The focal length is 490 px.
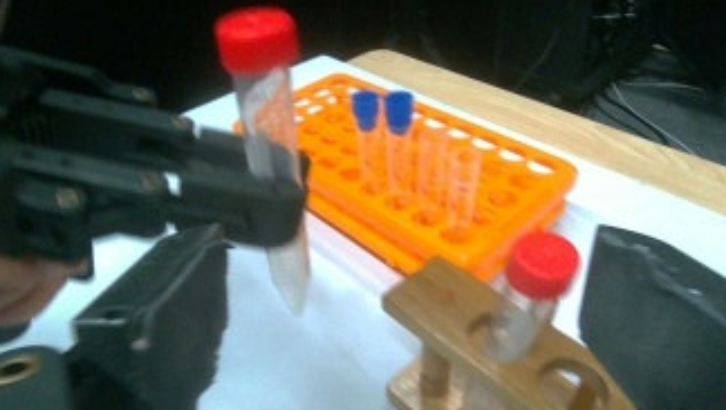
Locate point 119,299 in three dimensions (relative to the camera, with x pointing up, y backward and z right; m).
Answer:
(-0.014, -0.072, -0.037)

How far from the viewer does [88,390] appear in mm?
70

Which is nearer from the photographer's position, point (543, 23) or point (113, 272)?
point (113, 272)

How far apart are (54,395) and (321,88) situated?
1.321 ft

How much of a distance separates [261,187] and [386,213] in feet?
0.50

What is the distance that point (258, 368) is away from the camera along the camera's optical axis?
273 mm

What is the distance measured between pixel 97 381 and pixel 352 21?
61.40 inches

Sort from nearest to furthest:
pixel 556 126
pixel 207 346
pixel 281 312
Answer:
1. pixel 207 346
2. pixel 281 312
3. pixel 556 126

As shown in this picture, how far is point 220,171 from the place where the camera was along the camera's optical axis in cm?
15.2

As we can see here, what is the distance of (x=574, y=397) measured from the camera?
16.0 cm

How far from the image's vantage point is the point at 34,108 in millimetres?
159

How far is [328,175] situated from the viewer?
33.4 centimetres

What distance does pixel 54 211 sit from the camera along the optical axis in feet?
0.40

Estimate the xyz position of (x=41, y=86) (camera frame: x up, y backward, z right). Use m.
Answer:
(0.041, -0.166, -0.110)

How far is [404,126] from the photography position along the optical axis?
265mm

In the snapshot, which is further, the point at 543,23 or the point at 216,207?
the point at 543,23

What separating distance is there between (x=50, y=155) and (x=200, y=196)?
0.04 m
